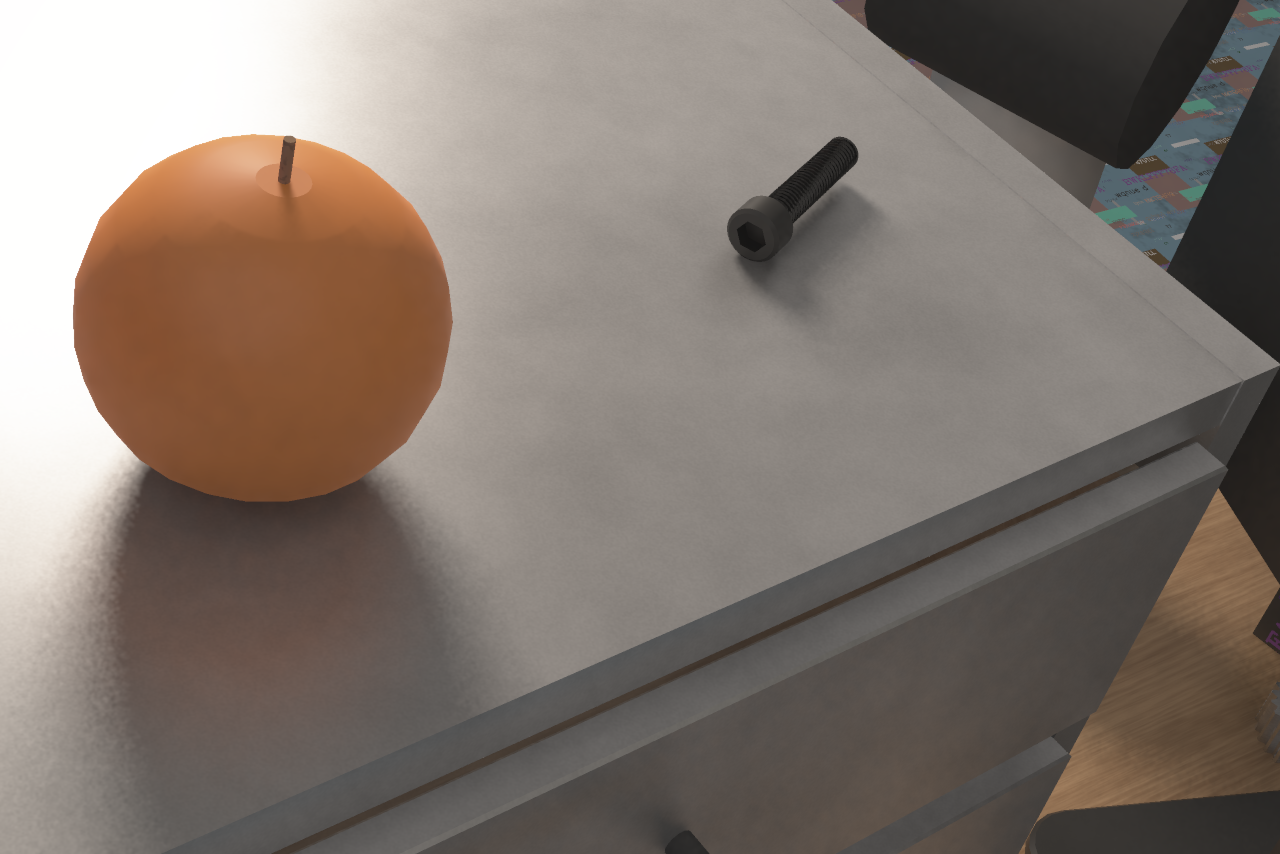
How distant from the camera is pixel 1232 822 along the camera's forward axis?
3.228 ft

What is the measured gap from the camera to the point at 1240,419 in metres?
0.602

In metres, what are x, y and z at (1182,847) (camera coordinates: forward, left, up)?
(0.966, -0.241, -0.187)

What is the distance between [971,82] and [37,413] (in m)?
0.449

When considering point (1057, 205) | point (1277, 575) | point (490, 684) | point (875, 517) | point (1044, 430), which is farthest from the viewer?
point (1277, 575)

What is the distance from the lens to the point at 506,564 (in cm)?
47.3

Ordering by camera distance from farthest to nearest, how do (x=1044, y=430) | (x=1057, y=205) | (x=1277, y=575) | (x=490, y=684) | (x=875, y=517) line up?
(x=1277, y=575) → (x=1057, y=205) → (x=1044, y=430) → (x=875, y=517) → (x=490, y=684)

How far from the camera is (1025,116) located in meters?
0.818

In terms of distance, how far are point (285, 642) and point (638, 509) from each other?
0.304 ft

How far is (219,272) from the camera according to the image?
42.1 centimetres

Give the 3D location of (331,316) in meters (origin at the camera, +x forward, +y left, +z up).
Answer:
(0.426, 0.060, 0.022)

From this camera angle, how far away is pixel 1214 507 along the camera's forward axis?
1.167 meters

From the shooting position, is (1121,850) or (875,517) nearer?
(875,517)

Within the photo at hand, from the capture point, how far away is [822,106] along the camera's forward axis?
0.642 m

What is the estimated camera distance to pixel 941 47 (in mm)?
810

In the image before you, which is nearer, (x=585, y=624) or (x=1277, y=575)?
(x=585, y=624)

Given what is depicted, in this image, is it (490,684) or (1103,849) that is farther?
(1103,849)

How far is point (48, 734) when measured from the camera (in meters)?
0.412

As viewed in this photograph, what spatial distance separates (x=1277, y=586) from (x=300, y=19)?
698 mm

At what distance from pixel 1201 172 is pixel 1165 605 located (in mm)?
2300

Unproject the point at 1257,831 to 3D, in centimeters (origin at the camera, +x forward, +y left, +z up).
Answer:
(98.3, -28.0, -18.3)

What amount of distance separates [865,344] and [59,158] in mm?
209

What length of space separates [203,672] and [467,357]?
0.120m
